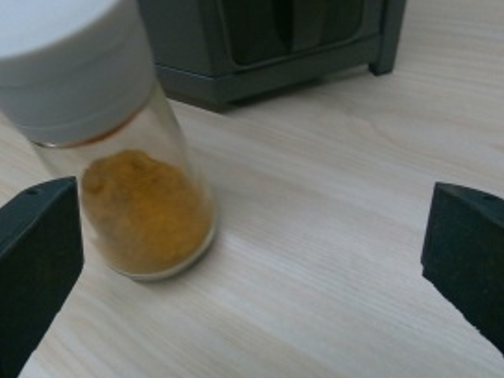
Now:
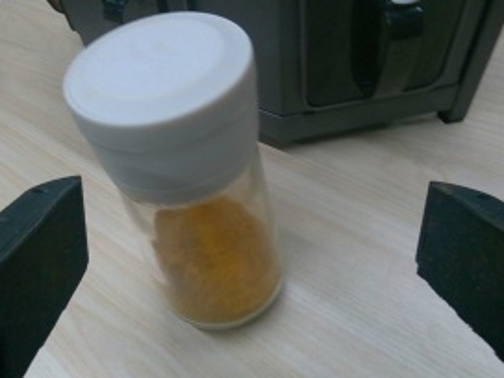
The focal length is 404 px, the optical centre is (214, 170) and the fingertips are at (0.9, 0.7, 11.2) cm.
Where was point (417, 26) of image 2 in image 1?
out of view
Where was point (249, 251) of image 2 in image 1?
[177, 201]
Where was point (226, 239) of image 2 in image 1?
[155, 192]
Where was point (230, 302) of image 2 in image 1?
[161, 251]
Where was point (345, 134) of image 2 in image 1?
[281, 93]
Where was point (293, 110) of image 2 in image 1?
[223, 70]
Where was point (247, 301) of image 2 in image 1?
[178, 248]
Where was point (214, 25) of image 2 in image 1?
out of view
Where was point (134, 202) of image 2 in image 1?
[39, 147]
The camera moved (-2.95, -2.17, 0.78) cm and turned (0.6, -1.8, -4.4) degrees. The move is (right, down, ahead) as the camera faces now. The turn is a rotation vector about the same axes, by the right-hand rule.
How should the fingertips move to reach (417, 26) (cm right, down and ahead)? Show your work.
Same point in image 1: out of view, so can't triangulate
Estimated depth ~ 17.8 cm
Right of the camera = (x - centre x) * depth / focal length = (417 - 214) * 17.8 / 404 = 8.9 cm
Down from the camera = (y - centre y) * depth / focal length = (26 - 170) * 17.8 / 404 = -6.3 cm
Offset = (right, down, depth) - fingertips = (8.9, -6.3, 17.8) - (0.9, 0.7, 11.2) = (8.0, -7.0, 6.6) cm
Between the fingers? no
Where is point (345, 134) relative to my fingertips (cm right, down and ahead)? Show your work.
Same point in image 1: (281, 93)
Lens distortion: small
Corrected for the turn = (281, 93) rotated by (-0.6, 1.8, 4.4) degrees = (300, 103)
Disparity in x = 300 - 345 = -45 px
Pixels from centre = 300 - 214 = 86 px
Depth = (focal length * move right - pixels from centre * move ahead) / disparity = (404 * (-2.95) - 86 * 0.78) / (-45) = (-1191.8 - 67.08) / (-45) = -1258.88 / (-45) = 28.0 cm
Right of the camera = (x - centre x) * depth / focal length = (345 - 214) * 28.0 / 404 = 9.1 cm
Down from the camera = (y - centre y) * depth / focal length = (134 - 170) * 28.0 / 404 = -2.5 cm
Offset = (right, down, depth) - fingertips = (9.1, -2.5, 28.0) - (0.9, 0.7, 11.2) = (8.2, -3.2, 16.8) cm
Between the fingers? no
